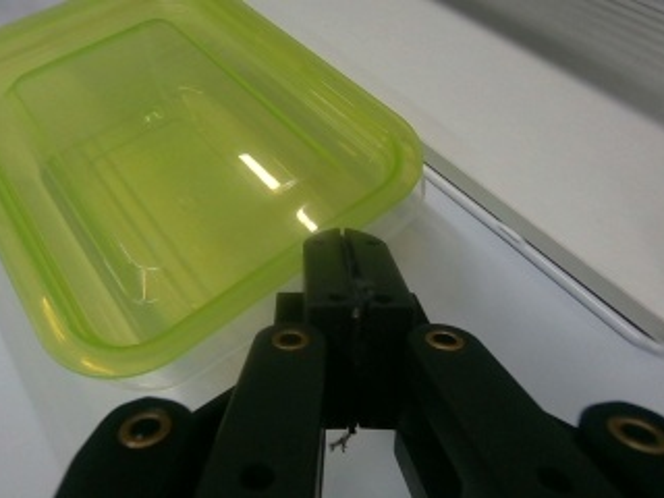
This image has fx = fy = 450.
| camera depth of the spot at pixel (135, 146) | 18.7 cm |
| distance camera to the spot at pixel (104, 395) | 13.2 cm |
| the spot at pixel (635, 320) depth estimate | 14.8 cm |
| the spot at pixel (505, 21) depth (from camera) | 22.3 cm |
